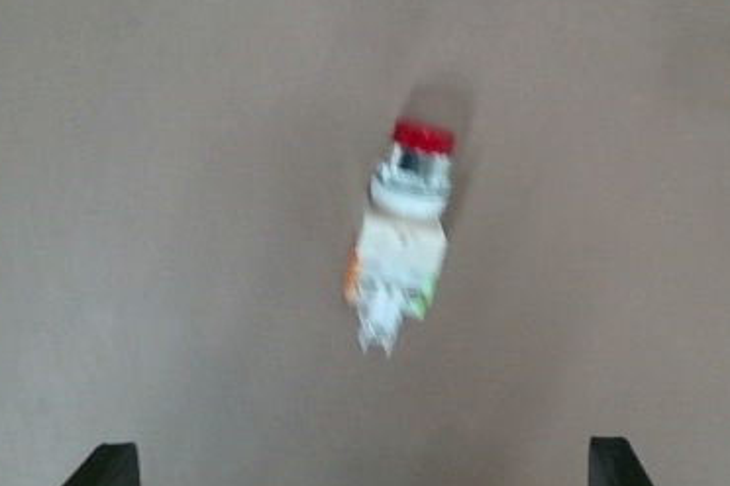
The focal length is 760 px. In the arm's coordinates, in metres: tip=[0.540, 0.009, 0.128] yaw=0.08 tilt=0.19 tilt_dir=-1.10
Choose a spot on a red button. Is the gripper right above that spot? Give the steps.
Red button: at (403, 230)
Where the gripper would land: (364, 266)
Error right in the image ≈ 0.014 m
Error up in the image ≈ 0.013 m
Image right, in the arm's axes = (cos(yaw), sin(yaw)) = (cos(0.08), sin(0.08)) = (0.997, 0.080)
Image up, in the arm's axes = (-sin(yaw), cos(yaw)) = (-0.080, 0.997)
Move = error right × image right + error up × image up = 0.014 × (0.997, 0.080) + 0.013 × (-0.080, 0.997) = (0.013, 0.014) m
New position = tip + move = (0.540, 0.009) + (0.013, 0.014) = (0.553, 0.023) m
Length of the move = √(0.013² + 0.014²) = 0.019 m
Lined up (within 0.02 m)? 0.019 < 0.02, so yes
